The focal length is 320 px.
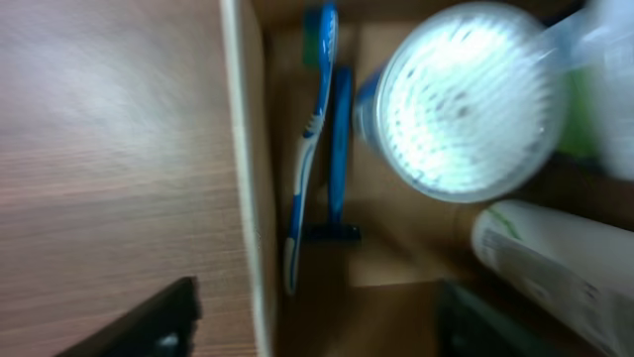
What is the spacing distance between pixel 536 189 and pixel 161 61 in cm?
27.9

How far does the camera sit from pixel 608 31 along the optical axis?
12.1 centimetres

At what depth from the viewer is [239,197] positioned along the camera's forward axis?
22.8 cm

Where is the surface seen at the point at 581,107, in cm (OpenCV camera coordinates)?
(11.5, -3.1, 13.8)

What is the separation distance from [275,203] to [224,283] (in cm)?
7.2

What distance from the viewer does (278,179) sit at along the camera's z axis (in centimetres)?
22.6

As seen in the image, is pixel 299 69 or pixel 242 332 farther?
pixel 242 332

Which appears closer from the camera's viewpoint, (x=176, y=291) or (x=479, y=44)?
(x=176, y=291)

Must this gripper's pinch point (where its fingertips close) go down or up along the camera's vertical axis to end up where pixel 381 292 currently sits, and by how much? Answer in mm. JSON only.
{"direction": "down", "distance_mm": 49}

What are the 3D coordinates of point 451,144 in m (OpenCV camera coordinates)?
(0.060, -0.016, 0.145)

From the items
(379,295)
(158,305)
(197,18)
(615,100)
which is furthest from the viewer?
(379,295)

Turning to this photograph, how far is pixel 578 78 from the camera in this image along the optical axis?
0.135m

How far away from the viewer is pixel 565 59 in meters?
0.138

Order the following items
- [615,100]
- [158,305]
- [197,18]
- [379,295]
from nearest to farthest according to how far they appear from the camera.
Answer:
[158,305], [615,100], [197,18], [379,295]

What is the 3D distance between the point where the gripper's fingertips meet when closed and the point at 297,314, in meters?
0.127

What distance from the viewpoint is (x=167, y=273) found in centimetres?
23.4

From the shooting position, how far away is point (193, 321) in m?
0.093

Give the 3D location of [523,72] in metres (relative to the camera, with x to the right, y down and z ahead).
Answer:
(0.087, -0.045, 0.135)

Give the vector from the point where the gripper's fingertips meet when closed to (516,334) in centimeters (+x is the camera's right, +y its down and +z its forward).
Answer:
(3.9, -0.4, -3.4)

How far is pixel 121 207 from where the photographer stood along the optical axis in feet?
0.737

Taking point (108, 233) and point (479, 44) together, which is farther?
point (108, 233)

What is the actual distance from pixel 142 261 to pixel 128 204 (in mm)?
43

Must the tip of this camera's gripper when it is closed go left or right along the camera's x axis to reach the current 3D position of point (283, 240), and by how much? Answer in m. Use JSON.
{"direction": "left", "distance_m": 0.024}

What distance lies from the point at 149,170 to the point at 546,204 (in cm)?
28.9

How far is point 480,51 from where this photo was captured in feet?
0.441

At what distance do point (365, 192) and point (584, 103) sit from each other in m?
0.132

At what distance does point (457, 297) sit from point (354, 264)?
16.3 centimetres
